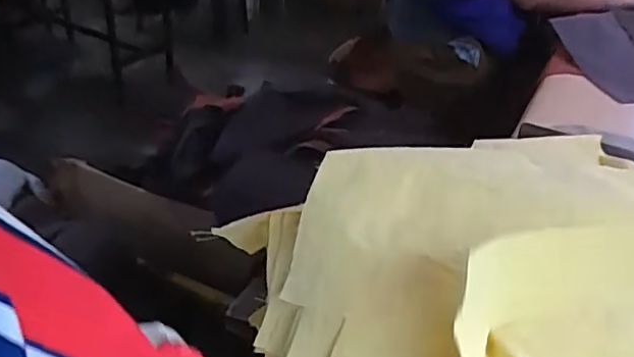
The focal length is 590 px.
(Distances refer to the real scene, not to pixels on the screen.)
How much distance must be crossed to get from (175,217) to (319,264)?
852 mm

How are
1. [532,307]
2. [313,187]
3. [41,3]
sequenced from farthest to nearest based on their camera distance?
[41,3], [313,187], [532,307]

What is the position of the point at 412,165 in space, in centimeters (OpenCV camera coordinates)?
(6.6, -0.9, 39.9)

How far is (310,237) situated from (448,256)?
0.293ft

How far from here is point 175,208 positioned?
46.02 inches

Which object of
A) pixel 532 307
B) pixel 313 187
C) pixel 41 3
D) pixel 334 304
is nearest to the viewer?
pixel 532 307

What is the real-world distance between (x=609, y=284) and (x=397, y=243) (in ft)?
0.41

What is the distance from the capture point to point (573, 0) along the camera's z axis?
43.99 inches

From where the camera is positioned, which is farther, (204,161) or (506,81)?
(506,81)

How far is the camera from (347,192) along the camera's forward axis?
38.3 cm

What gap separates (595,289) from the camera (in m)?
0.31

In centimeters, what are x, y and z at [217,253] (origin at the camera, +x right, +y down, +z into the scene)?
(-18.5, 14.2, 113.1)

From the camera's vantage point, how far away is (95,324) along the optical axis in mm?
237

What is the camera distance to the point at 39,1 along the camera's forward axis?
8.743 ft

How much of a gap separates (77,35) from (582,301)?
2634 mm

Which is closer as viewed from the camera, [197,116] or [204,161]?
[204,161]

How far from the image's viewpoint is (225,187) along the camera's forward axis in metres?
1.08

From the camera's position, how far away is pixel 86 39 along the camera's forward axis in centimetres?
255.3

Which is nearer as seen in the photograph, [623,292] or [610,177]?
[623,292]

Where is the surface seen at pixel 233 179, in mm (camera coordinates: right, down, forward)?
(-145, 2, 1064)

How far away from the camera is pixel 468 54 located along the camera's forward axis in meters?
1.27

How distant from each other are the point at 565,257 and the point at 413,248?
8.9 cm

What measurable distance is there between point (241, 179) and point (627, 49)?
67.1 centimetres
